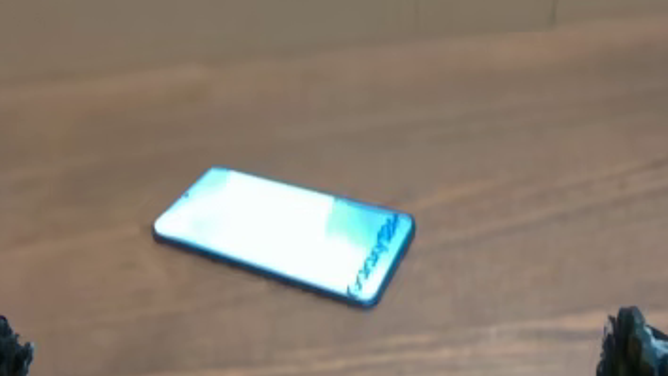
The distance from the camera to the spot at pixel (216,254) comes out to 37.9 cm.
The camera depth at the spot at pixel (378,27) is 61.9 cm.
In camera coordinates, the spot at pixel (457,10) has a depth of 61.8 cm.
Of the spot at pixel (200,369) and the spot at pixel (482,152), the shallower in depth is the spot at pixel (200,369).
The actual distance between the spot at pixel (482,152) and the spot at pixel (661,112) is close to 15.4 cm.
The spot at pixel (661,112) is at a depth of 48.4 cm.
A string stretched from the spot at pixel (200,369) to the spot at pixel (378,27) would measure 40.9 cm.
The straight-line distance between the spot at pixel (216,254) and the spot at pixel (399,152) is 16.2 cm.
